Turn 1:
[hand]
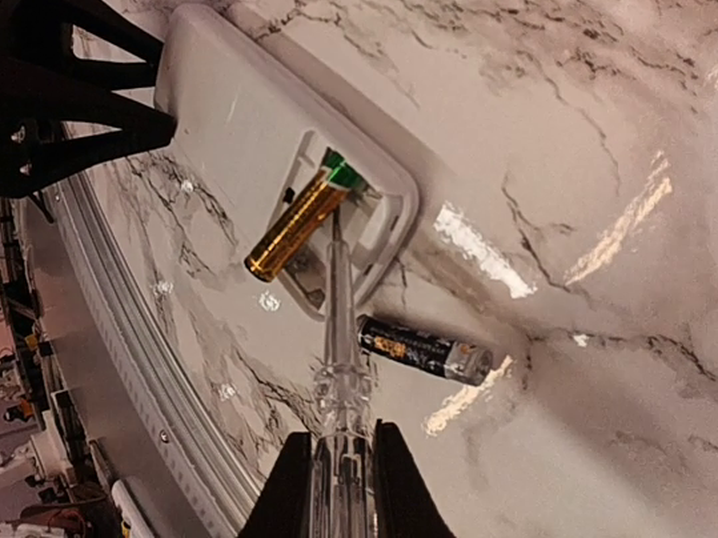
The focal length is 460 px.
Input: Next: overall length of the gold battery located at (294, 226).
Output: Lengthwise, the gold battery located at (294, 226) comes in at around 4.1 cm.
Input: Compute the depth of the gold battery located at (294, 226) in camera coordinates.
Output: Relative to the camera, the gold battery located at (294, 226) sits at a depth of 12.6 cm.
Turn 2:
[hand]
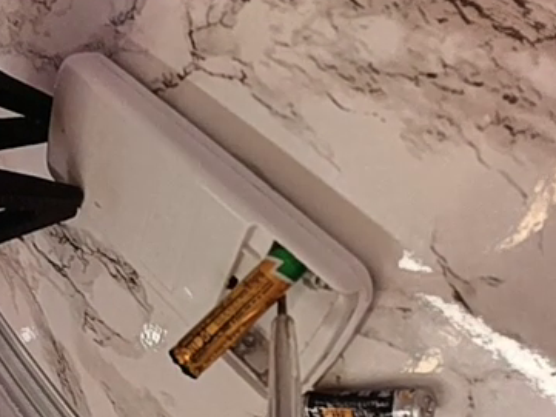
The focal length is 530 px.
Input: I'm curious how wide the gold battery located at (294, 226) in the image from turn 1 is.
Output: The estimated width of the gold battery located at (294, 226) in the image from turn 1 is 1.0 cm.
